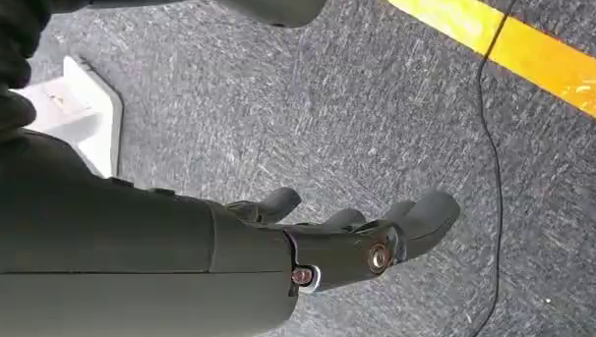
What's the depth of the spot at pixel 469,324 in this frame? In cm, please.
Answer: 70.9 cm
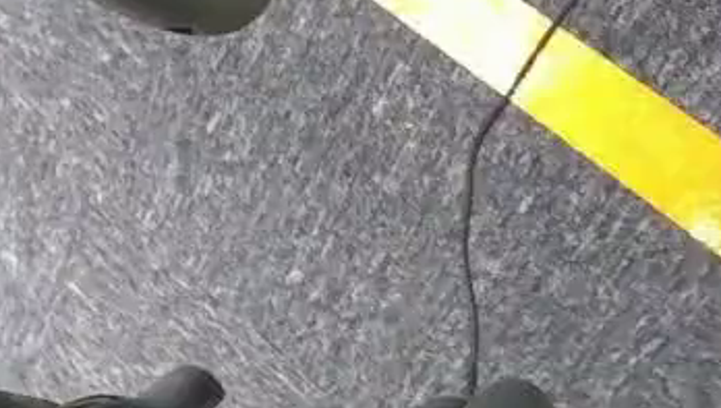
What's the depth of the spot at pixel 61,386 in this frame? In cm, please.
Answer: 95.7 cm
